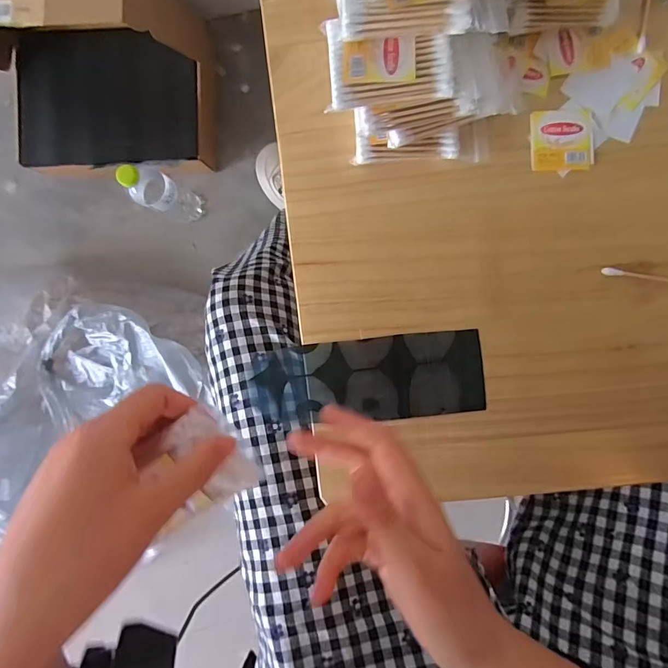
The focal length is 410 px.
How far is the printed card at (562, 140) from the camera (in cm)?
29.7
